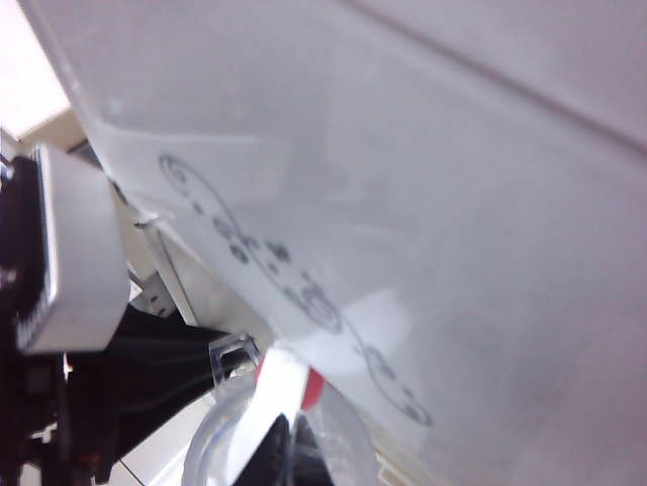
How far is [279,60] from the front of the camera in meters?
0.062

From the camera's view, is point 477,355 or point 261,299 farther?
point 261,299

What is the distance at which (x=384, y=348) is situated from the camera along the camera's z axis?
95 millimetres

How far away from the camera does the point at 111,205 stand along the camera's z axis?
0.152m

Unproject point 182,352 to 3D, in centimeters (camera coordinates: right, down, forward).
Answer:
(-6.9, 5.2, 21.6)

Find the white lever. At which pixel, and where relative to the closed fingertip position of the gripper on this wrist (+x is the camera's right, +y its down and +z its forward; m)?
(271, 404), offset (-0.008, 0.011, 0.040)

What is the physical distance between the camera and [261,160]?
0.081 metres

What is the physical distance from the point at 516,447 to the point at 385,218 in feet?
0.168

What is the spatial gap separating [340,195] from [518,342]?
3.3cm

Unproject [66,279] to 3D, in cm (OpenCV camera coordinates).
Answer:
(-7.2, 1.0, 12.6)

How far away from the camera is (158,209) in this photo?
13.9cm

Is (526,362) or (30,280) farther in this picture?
(30,280)

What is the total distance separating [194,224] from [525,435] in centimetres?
9.1

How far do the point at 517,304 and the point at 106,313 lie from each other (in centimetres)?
11.9

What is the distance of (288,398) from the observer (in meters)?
0.137

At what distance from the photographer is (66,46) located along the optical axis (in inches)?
4.24

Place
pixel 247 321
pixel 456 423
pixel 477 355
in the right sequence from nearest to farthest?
pixel 477 355 → pixel 456 423 → pixel 247 321

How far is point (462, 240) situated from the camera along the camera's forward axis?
0.060 m
